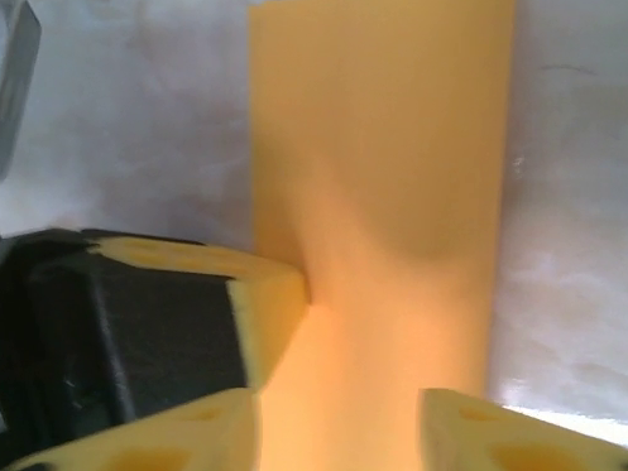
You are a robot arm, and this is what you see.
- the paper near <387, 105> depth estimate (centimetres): 13
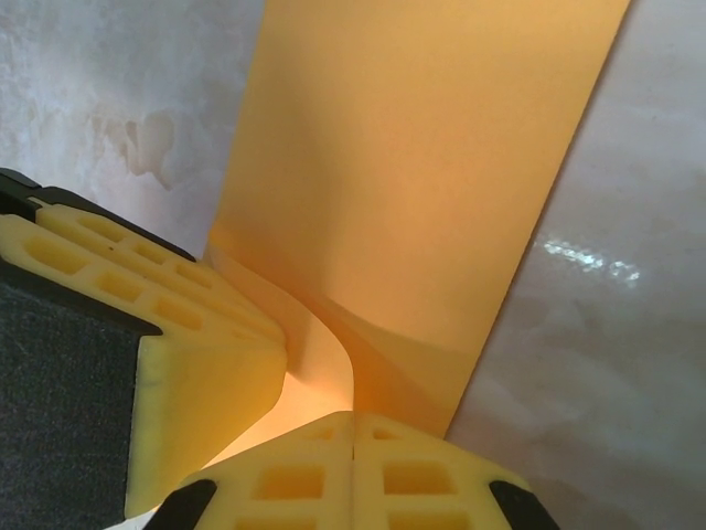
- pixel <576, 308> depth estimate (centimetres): 7
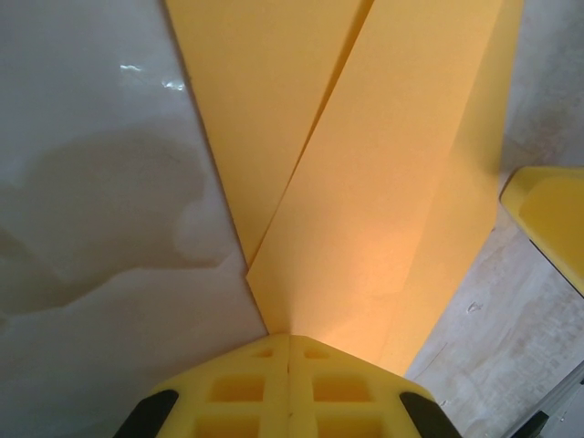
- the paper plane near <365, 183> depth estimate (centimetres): 9
